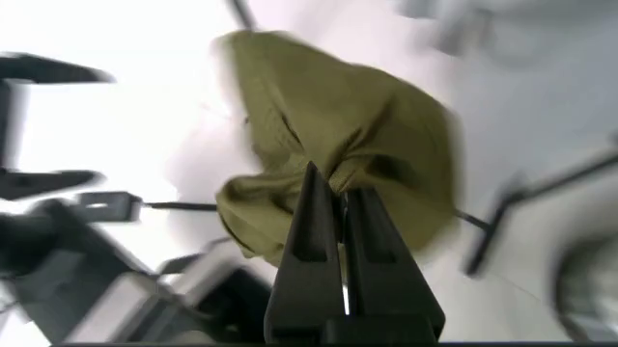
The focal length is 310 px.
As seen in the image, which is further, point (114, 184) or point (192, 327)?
point (114, 184)

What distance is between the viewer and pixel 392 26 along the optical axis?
106.1 cm

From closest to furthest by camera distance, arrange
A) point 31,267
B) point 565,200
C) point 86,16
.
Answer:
point 31,267
point 565,200
point 86,16

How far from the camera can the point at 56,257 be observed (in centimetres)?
46.8

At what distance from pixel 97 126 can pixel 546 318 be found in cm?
154.3

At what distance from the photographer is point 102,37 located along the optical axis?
1.319 metres

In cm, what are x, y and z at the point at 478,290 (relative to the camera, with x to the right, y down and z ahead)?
(44.1, 29.9, 78.5)

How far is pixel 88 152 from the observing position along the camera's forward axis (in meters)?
1.150

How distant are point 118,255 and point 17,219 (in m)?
0.141

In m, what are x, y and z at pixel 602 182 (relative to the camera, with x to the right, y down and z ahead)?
(0.783, 0.023, 0.807)

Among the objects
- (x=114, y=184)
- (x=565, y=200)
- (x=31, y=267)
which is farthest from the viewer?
(x=114, y=184)

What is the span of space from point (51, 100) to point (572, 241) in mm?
1844

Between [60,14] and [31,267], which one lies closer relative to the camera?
[31,267]

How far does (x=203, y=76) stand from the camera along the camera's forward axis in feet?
3.796

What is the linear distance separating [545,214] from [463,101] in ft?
1.250

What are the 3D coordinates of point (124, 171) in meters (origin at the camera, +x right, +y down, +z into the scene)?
(-0.647, -0.010, 1.100)

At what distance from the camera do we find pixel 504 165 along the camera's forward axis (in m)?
0.854

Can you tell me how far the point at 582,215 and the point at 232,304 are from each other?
90.4cm

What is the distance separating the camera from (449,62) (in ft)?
3.205

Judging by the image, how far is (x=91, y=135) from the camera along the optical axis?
3.836 ft

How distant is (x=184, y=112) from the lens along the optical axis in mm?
1125

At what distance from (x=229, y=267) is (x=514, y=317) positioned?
0.702 m

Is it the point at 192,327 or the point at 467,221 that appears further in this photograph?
the point at 467,221
